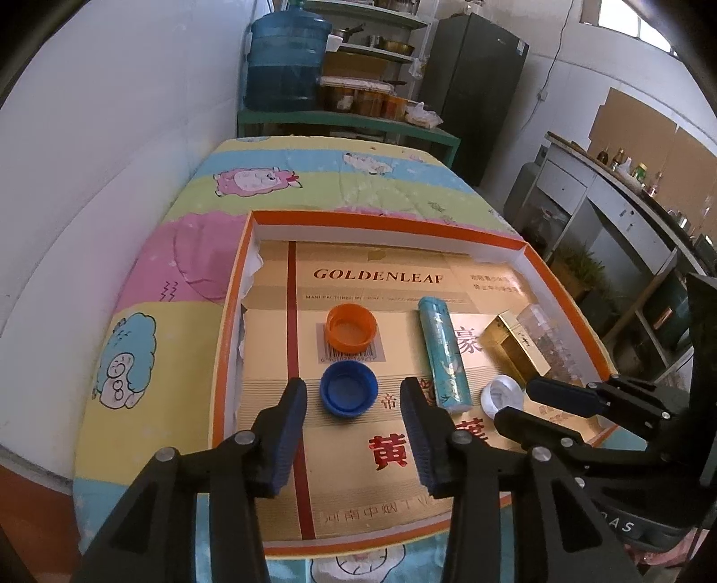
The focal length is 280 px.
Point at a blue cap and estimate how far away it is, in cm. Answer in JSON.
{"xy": [349, 385], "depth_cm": 14.5}
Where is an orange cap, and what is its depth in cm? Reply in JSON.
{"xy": [349, 331], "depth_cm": 17.0}
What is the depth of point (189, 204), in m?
0.27
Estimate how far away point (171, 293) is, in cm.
17.6
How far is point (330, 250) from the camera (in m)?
0.23
